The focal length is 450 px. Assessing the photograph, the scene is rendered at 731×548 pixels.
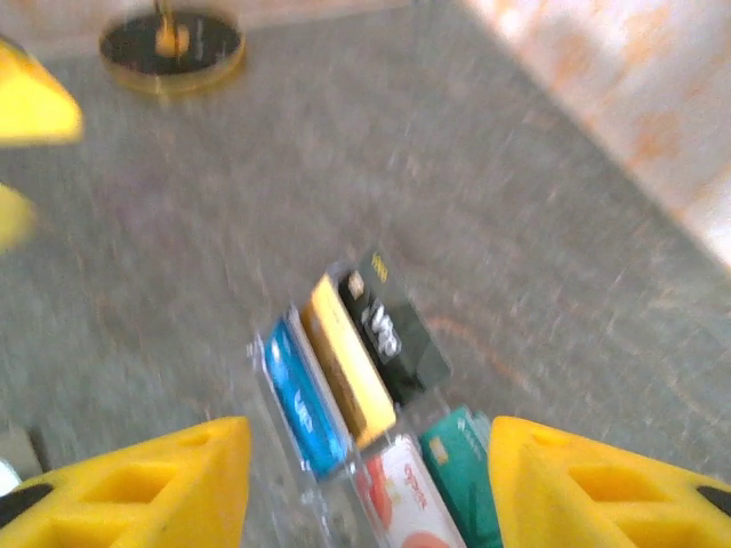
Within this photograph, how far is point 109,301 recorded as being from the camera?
1.120ft

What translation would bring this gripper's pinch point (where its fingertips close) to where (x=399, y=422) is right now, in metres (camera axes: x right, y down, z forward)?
(0.016, 0.049, 0.153)

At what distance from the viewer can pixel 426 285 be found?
0.37 m

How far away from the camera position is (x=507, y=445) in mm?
82

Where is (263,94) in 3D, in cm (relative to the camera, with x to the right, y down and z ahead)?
(-11.6, -19.2, 48.4)

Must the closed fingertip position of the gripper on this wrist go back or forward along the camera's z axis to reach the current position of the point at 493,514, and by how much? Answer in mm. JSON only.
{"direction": "forward", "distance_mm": 97}

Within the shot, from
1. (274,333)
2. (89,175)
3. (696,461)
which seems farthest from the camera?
(89,175)

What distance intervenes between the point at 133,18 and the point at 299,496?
53.2 centimetres

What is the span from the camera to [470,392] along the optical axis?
1.075 feet

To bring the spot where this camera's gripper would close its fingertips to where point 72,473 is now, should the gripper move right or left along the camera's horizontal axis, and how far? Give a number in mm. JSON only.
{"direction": "left", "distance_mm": 46}

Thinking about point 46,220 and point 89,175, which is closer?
point 46,220

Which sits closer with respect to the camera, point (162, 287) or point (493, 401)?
point (493, 401)

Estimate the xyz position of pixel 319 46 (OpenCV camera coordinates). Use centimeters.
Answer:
(-6.2, -27.3, 54.1)

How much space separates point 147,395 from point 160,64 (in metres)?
0.35

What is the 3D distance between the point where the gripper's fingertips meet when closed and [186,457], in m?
0.04

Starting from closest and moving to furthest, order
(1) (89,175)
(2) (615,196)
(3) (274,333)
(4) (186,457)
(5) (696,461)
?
(4) (186,457)
(3) (274,333)
(5) (696,461)
(1) (89,175)
(2) (615,196)

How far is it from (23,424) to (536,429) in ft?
1.11

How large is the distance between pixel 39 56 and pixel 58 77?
0.144 feet

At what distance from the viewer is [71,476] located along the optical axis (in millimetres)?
67

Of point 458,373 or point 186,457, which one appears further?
point 458,373

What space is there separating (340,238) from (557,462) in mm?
331

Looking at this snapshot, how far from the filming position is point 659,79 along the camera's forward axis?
42.5cm

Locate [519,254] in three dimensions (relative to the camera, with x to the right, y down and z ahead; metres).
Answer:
(0.133, -0.015, 0.399)

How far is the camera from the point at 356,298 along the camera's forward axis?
0.858 ft

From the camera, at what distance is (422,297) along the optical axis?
0.37 metres

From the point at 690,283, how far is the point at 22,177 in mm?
608

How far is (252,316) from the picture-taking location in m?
0.34
